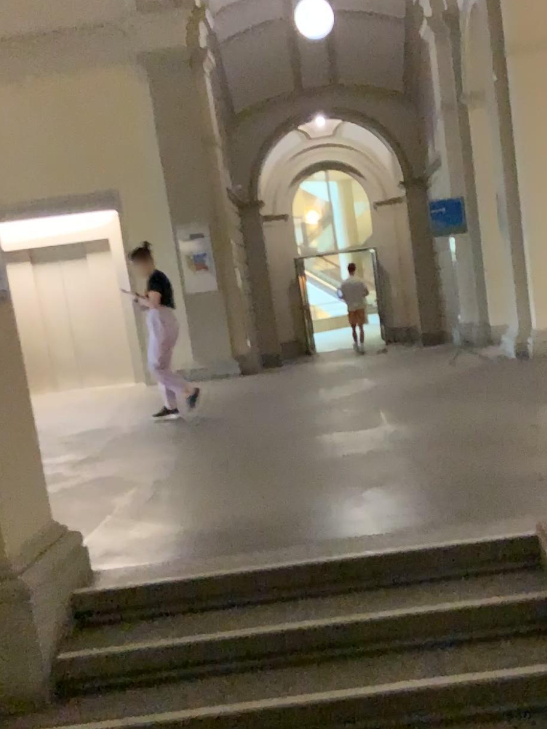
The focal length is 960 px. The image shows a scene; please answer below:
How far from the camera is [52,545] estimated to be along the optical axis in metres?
3.63

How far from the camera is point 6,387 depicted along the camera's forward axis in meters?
3.68

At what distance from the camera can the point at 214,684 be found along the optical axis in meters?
3.28

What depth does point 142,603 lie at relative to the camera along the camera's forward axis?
12.1ft

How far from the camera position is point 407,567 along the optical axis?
12.0ft

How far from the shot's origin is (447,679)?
9.88 ft

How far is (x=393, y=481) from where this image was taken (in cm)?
477

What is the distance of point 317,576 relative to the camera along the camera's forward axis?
11.9ft
